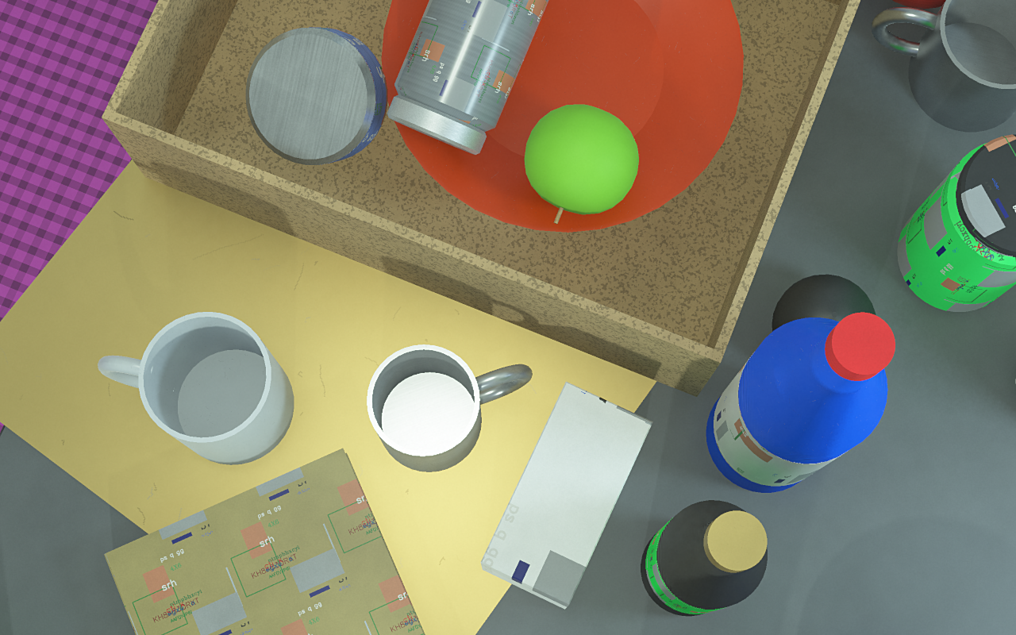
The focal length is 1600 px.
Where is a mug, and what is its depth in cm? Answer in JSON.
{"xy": [973, 46], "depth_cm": 110.3}
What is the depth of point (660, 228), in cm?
107.5
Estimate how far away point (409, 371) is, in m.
1.035
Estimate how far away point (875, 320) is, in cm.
75.7
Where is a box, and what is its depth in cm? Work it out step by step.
Position in the image: (565, 495)
Edges: (522, 588), (609, 402)
Size in the image = √((609 - 522)² + (588 - 402)²) = 205 px
True size ≈ 12.4 cm
Depth = focal length · true size / size in the image = 1600 · 12.4 / 205 = 96.8 cm
